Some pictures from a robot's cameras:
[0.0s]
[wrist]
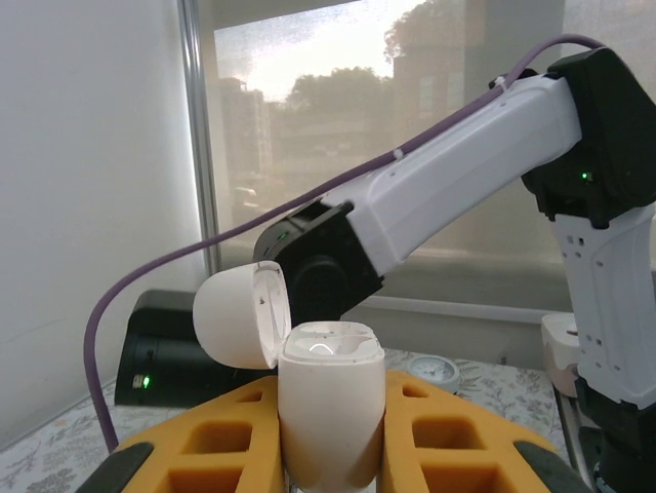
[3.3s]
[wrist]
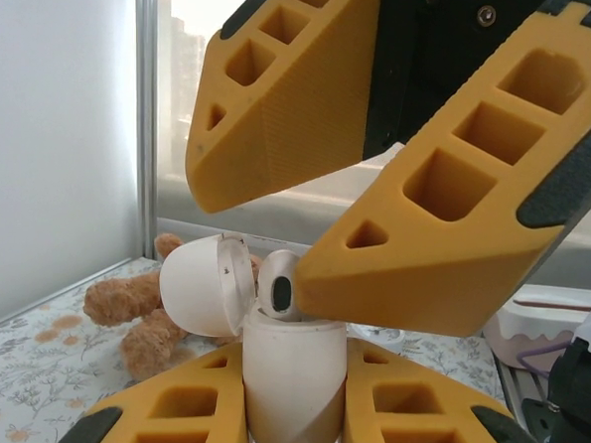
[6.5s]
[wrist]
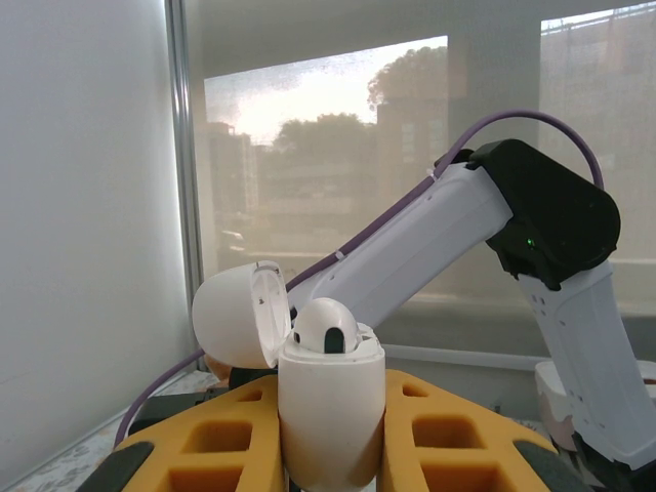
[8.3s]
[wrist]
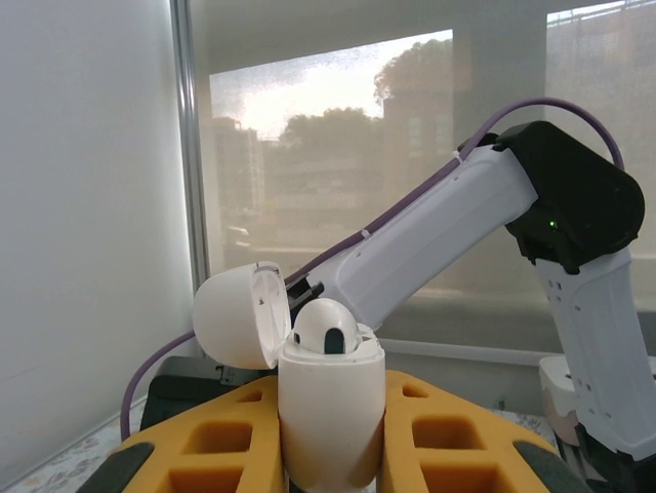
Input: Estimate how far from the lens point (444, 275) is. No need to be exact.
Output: Around 0.80 meters
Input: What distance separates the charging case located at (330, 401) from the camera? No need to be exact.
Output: Around 0.07 meters
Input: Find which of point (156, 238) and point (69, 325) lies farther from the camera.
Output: Point (156, 238)
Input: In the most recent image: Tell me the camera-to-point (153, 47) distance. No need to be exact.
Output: Around 0.83 meters
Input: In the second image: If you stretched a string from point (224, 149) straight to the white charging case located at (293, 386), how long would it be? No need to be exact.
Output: Around 0.05 meters
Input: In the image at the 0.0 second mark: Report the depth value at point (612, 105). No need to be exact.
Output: Around 0.26 meters
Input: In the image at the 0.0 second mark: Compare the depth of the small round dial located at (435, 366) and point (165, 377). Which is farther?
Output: The small round dial located at (435, 366)
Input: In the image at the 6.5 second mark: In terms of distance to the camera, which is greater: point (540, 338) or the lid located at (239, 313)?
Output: Point (540, 338)
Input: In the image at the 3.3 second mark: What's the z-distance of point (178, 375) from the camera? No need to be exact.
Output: Around 0.07 meters
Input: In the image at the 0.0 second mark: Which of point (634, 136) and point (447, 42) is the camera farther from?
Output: Point (447, 42)
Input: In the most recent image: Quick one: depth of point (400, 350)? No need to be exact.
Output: Around 0.85 meters
